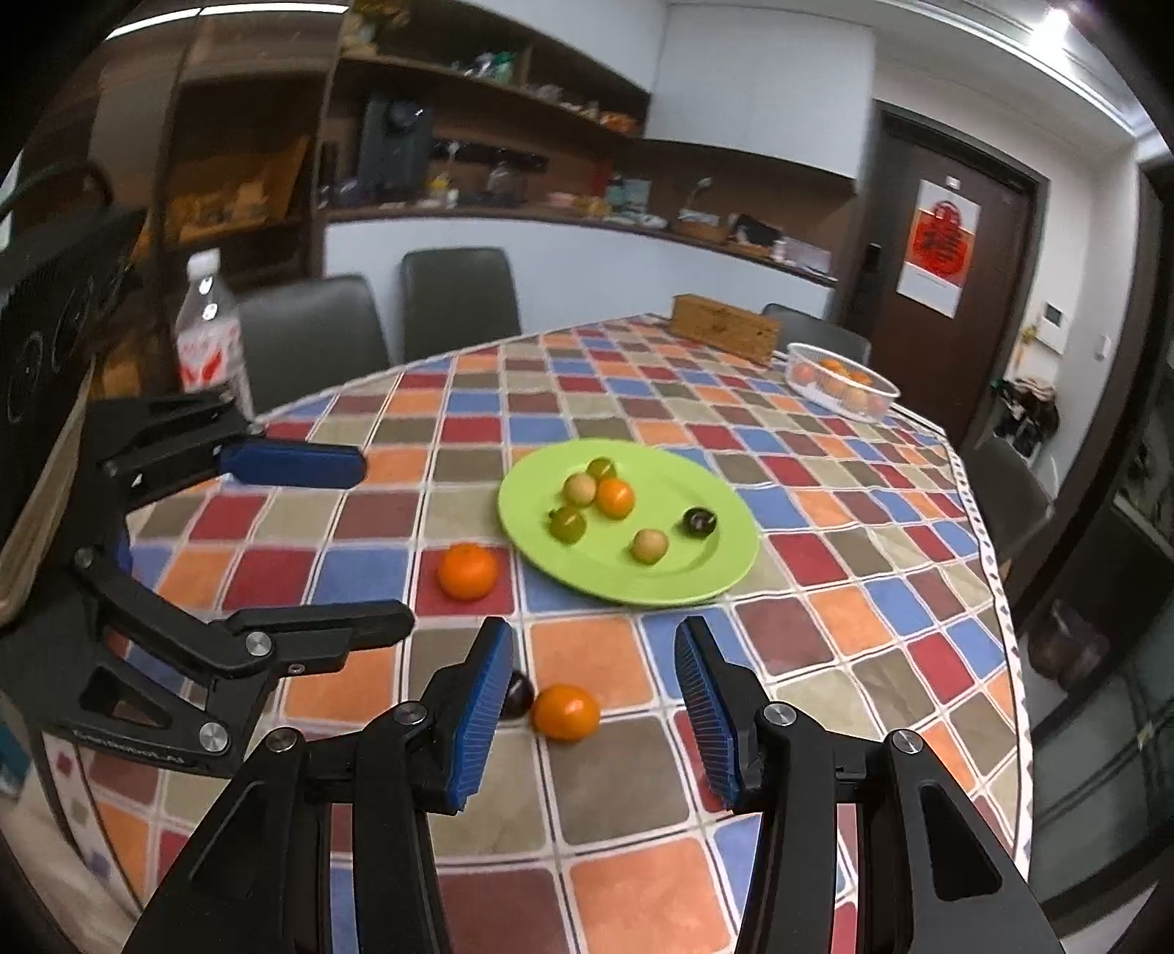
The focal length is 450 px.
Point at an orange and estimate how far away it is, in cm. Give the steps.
Position in the image: (467, 574)
Endpoints: (456, 599), (479, 544)
Apparent size = √((479 - 456)² + (599 - 544)²) = 60 px
Physical size ≈ 3.9 cm
Depth = focal length · physical size / apparent size = 450 · 3.9 / 60 = 29.2 cm
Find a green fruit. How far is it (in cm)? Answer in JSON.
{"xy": [569, 525], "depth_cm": 34.0}
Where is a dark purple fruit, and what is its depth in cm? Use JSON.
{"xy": [523, 684], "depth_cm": 23.0}
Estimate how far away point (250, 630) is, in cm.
8.7
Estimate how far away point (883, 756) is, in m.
0.07
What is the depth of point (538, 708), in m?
0.22
